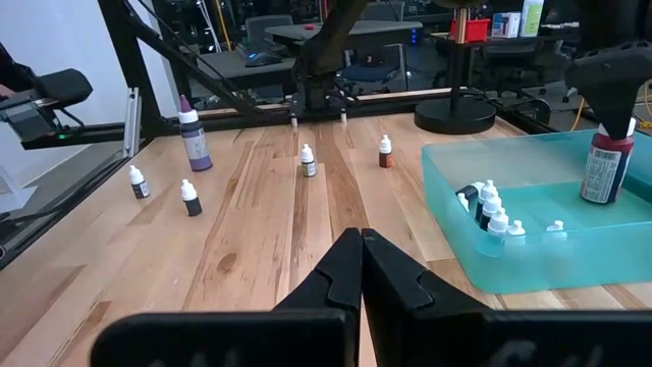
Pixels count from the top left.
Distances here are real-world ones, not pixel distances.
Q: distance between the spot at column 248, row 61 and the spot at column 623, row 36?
43.4 inches

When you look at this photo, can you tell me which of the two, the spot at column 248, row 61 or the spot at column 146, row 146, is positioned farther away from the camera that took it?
the spot at column 248, row 61

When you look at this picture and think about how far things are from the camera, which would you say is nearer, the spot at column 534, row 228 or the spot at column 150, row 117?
the spot at column 534, row 228

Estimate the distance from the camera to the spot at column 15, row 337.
10.9 inches

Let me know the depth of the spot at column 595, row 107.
12.8 inches

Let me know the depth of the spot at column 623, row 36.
11.5 inches

